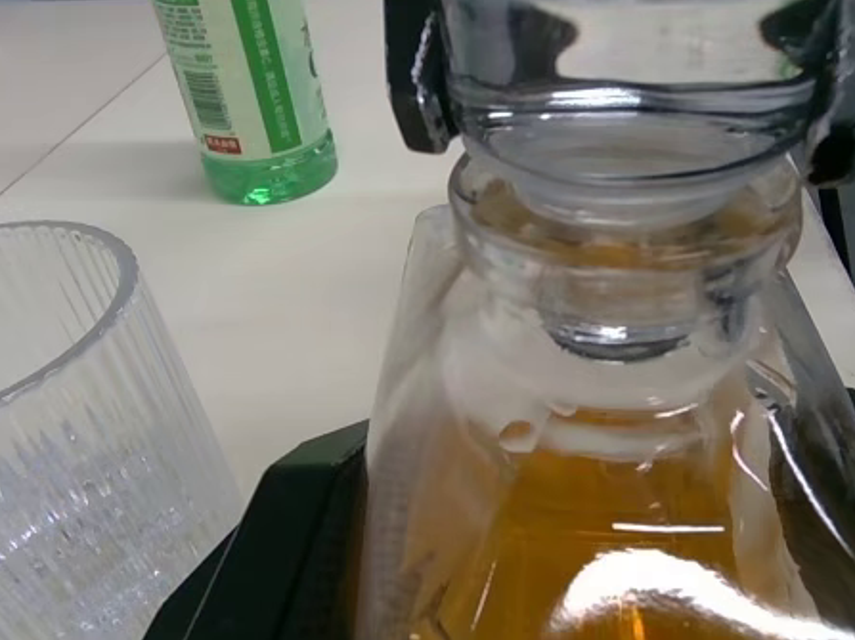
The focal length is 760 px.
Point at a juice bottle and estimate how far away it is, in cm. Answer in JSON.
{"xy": [238, 64], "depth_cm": 32.1}
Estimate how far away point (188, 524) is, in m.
0.166
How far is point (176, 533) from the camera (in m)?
0.163
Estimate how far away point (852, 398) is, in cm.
8.2
